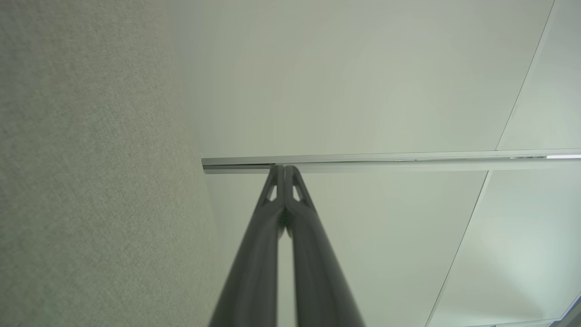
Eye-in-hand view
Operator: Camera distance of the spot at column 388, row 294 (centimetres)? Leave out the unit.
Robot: 98.5
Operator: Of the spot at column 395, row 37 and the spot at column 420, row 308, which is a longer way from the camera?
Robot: spot at column 420, row 308
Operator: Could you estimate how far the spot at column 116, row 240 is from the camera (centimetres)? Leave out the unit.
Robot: 19.2
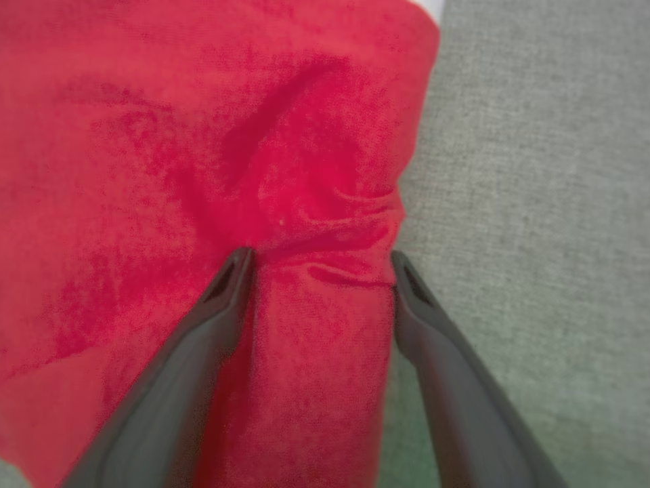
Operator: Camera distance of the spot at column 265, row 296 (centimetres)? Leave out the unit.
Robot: 9.2
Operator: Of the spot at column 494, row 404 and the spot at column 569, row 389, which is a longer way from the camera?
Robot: spot at column 569, row 389
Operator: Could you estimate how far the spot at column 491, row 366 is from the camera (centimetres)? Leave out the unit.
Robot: 8.7
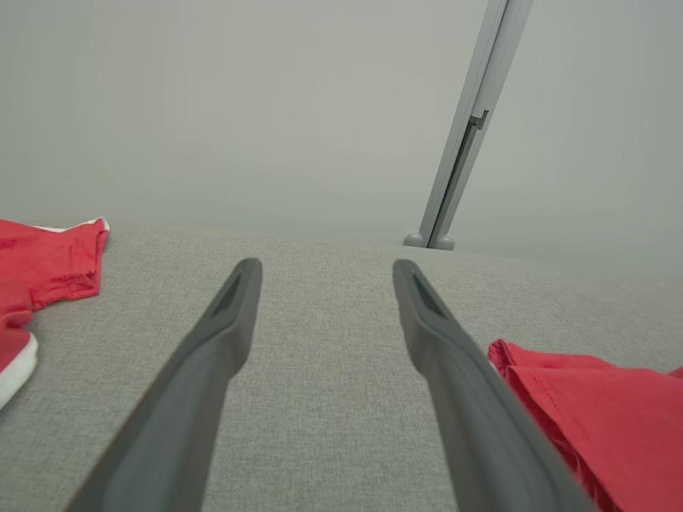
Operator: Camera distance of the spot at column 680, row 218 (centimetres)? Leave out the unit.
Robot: 74.2
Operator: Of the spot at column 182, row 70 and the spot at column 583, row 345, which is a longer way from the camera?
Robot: spot at column 182, row 70
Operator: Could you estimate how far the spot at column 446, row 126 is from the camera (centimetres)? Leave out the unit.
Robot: 62.2
